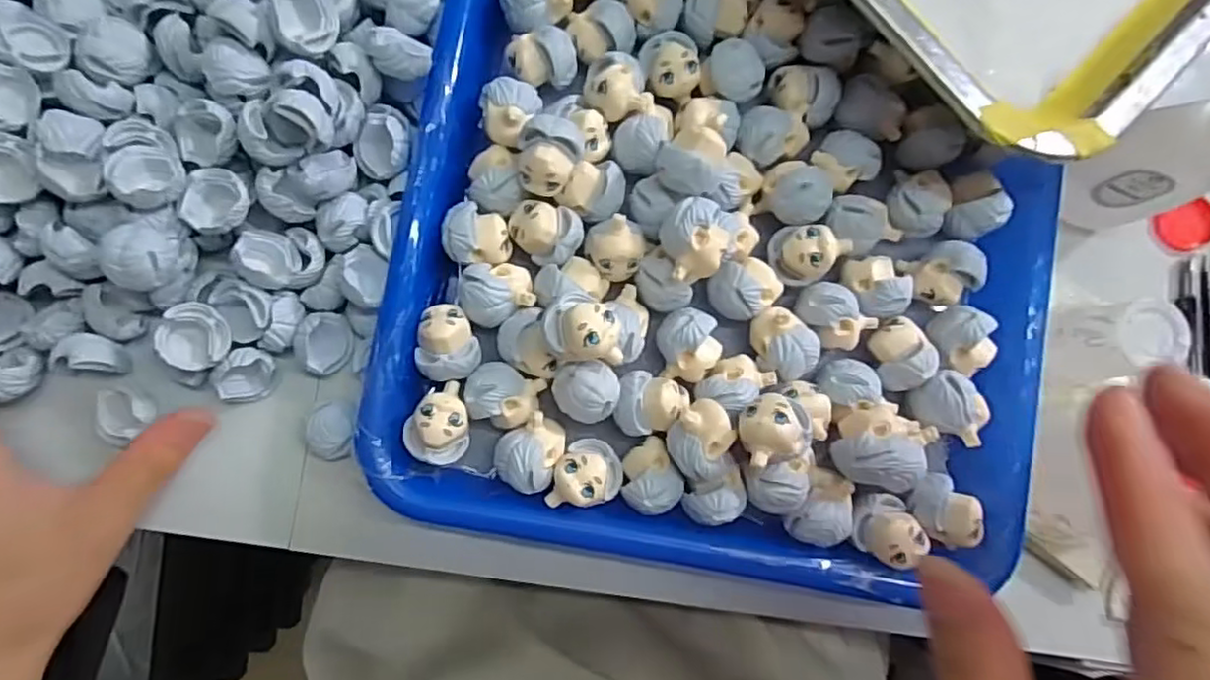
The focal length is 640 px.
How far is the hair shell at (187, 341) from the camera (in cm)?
23.7
